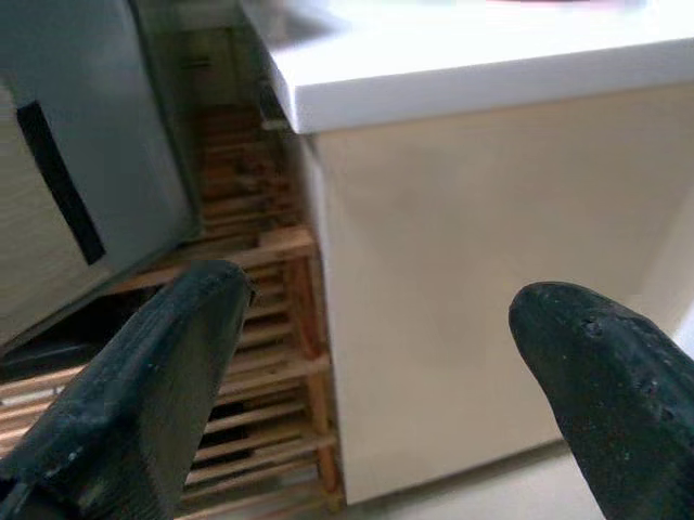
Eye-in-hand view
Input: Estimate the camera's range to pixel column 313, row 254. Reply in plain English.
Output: Pixel column 313, row 254 lies at roughly 17.4in from the camera.
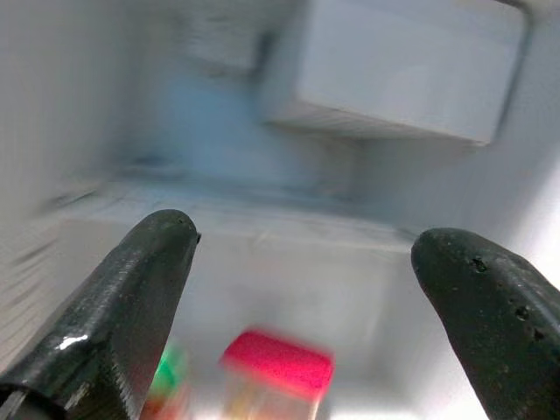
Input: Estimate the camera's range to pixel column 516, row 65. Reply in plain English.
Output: Pixel column 516, row 65 lies at roughly 11.2in from the camera.
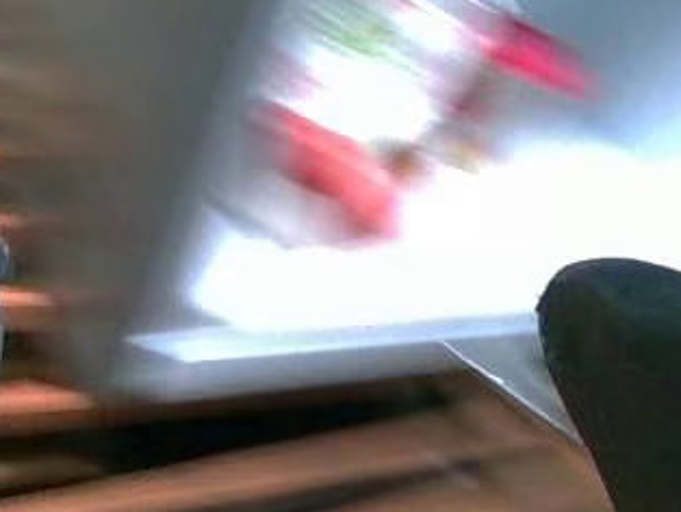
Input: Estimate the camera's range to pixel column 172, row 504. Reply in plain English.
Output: Pixel column 172, row 504 lies at roughly 11.7in from the camera.
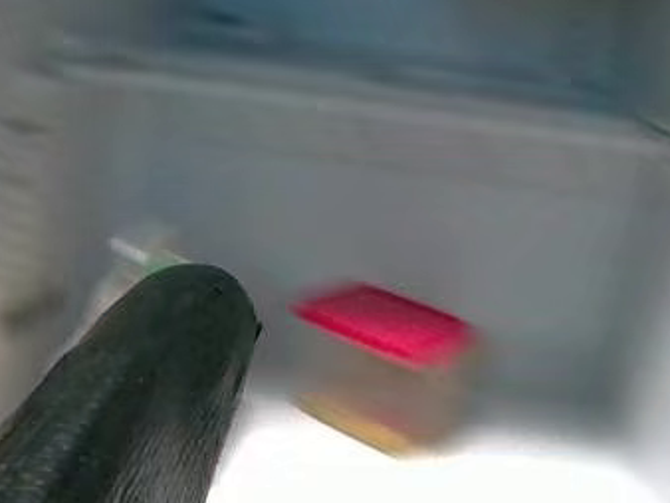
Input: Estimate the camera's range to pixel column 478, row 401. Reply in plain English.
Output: Pixel column 478, row 401 lies at roughly 19.9in from the camera.
